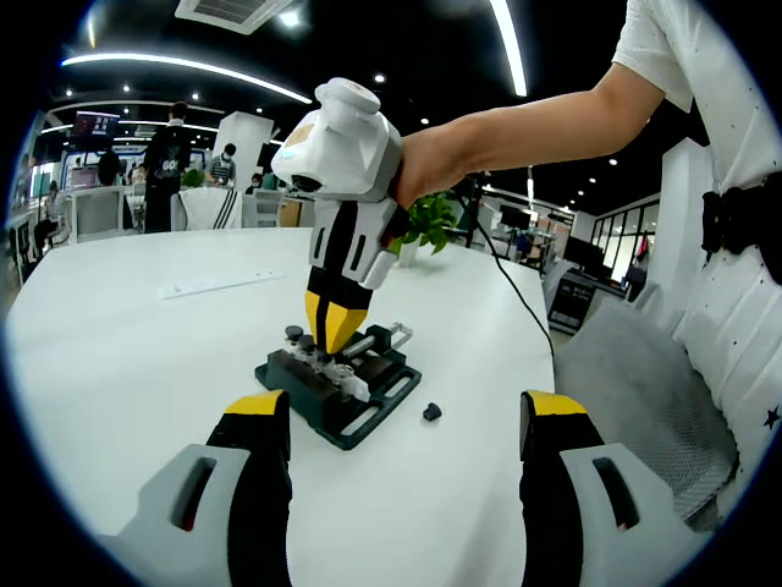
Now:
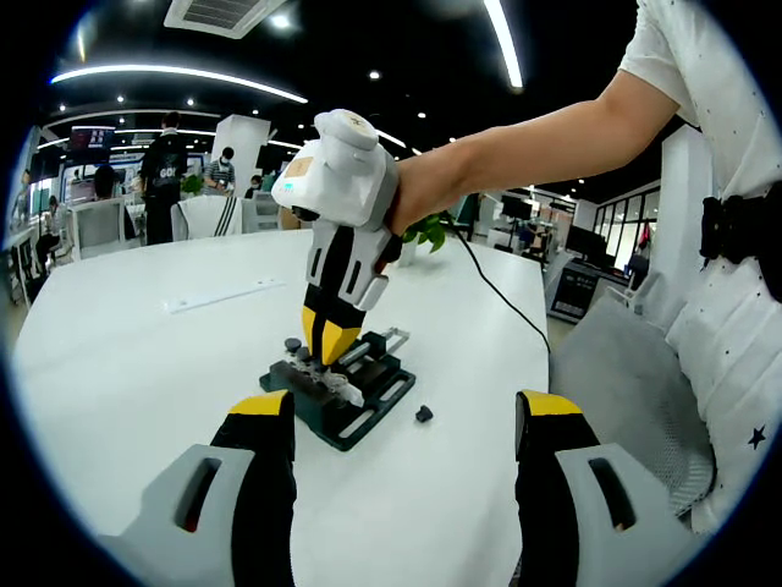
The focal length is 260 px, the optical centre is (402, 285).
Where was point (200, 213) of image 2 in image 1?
[200, 204]
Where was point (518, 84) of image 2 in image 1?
[522, 92]
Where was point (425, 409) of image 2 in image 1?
[434, 406]
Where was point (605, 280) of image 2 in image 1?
[602, 291]
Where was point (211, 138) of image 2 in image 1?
[214, 135]
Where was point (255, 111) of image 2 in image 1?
[259, 110]
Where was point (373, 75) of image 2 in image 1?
[378, 78]
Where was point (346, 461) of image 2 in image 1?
[348, 460]
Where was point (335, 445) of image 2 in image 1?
[337, 443]
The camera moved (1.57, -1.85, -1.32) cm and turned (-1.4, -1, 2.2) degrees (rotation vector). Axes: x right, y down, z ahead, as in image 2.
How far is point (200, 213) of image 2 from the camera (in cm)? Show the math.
Same point in image 1: (200, 204)
Lens distortion: too large to triangulate
Estimated depth ≈ 79.9 cm
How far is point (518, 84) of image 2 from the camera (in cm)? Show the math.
Same point in image 1: (522, 92)
Lens distortion: too large to triangulate
Estimated depth ≈ 210.5 cm
